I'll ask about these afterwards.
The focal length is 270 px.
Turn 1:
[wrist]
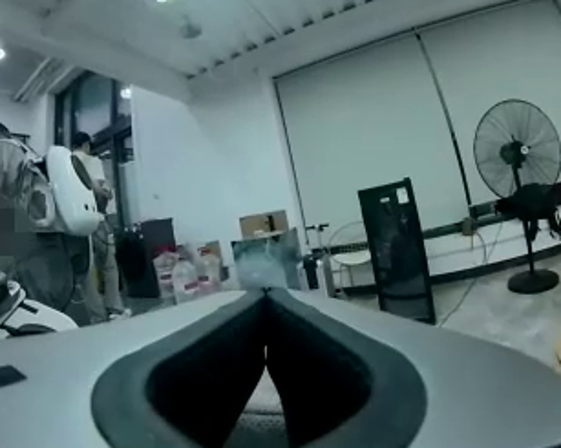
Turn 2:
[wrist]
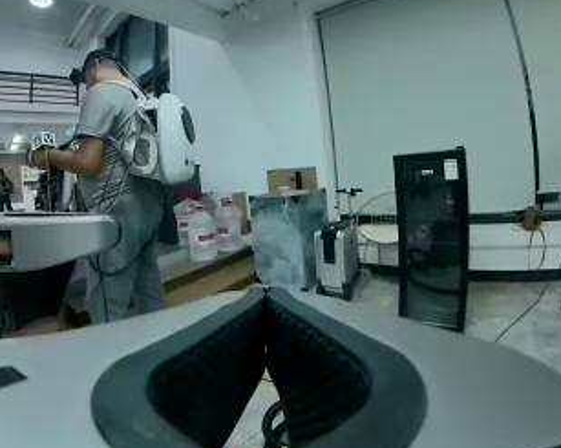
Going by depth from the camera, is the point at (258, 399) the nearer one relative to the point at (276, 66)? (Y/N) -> Y
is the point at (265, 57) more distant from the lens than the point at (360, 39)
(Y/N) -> Y
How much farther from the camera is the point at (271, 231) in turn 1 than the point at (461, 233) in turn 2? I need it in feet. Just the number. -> 5.6
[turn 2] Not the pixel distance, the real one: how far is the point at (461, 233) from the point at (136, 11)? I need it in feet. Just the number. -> 10.6
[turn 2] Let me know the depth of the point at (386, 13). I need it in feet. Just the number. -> 6.5
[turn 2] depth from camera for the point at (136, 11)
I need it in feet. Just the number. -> 6.4
